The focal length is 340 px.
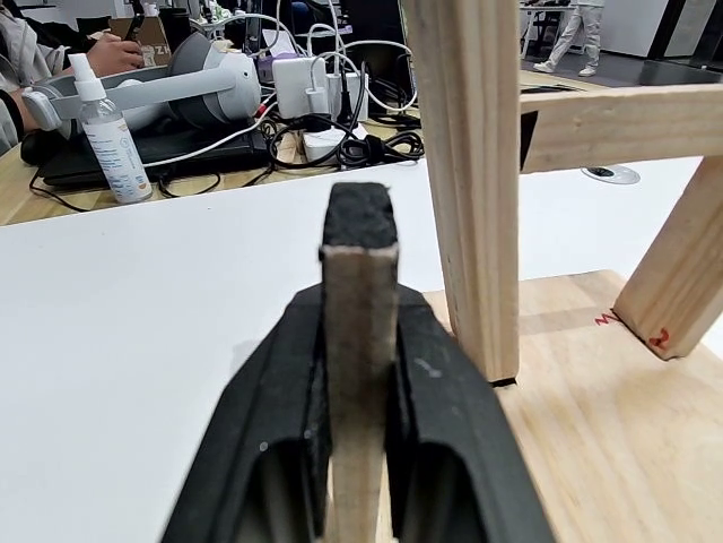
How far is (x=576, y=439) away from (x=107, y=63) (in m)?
1.022

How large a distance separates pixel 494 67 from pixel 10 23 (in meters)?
1.163

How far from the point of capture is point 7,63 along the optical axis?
69.0 centimetres

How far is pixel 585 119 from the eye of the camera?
11.2 centimetres

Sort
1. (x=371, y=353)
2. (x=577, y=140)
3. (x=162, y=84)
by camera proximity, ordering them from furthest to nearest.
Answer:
(x=162, y=84) → (x=577, y=140) → (x=371, y=353)

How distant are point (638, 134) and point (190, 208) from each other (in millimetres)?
355

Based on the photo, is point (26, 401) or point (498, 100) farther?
point (26, 401)

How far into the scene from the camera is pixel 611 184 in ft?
1.240

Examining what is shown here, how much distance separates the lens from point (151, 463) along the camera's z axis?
0.157m

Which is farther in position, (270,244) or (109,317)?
(270,244)

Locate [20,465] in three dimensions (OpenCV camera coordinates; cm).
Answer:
(-15.7, 8.6, 15.6)

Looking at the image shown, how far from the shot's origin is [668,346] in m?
0.163

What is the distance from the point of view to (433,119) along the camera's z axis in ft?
0.334

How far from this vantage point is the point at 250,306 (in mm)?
237

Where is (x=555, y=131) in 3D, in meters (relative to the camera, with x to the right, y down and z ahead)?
(0.064, -0.049, 0.112)

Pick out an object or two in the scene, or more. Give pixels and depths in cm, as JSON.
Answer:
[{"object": "flat wooden strip", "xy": [358, 372], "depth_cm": 6.4}]

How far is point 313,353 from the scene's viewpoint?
0.066 m

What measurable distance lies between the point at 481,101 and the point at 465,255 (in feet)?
0.157
